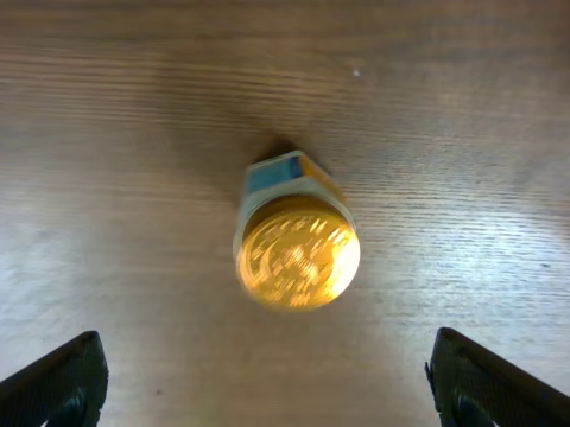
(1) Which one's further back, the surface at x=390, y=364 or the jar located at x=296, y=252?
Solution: The farther one is the surface at x=390, y=364.
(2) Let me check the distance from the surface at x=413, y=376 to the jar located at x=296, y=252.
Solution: Roughly 153mm.
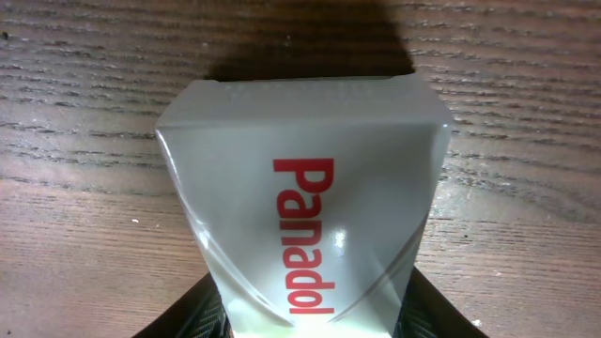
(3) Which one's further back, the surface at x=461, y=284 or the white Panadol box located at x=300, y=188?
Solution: The farther one is the surface at x=461, y=284.
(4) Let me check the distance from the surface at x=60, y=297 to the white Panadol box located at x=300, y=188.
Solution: Roughly 138mm.
